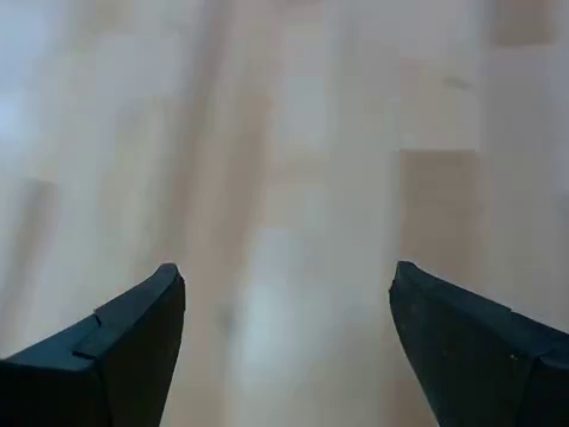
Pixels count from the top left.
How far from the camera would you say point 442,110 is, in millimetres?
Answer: Somewhere near 258 millimetres.
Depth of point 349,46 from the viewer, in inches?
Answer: Somewhere near 11.2 inches.
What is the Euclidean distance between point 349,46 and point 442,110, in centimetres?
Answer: Straight line: 8.2 centimetres.
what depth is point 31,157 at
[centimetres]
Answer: Maybe 30.2 centimetres.
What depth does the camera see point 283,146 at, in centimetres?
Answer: That's 26.8 centimetres.
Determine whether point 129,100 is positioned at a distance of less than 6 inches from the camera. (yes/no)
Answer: no
